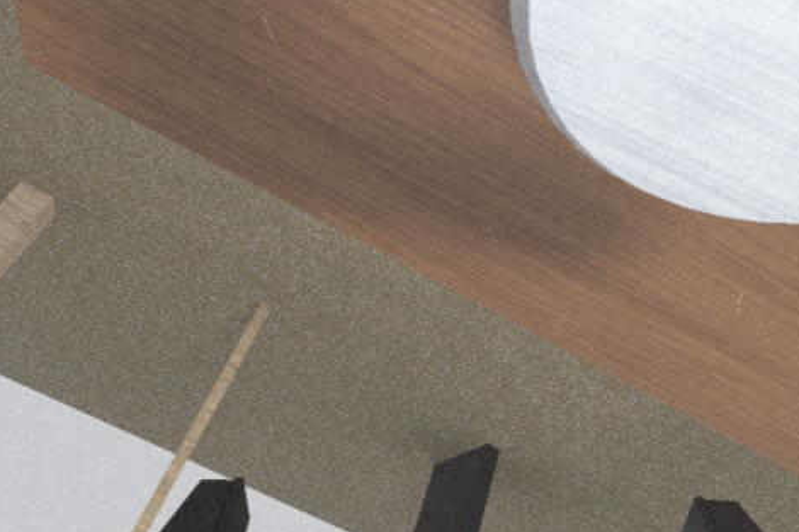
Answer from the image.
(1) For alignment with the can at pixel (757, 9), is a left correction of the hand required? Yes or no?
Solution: no
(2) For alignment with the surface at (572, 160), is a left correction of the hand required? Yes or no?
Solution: no
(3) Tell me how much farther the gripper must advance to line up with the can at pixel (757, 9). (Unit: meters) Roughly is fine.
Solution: 0.01 m
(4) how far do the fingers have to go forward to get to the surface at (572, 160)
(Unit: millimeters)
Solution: 73 mm
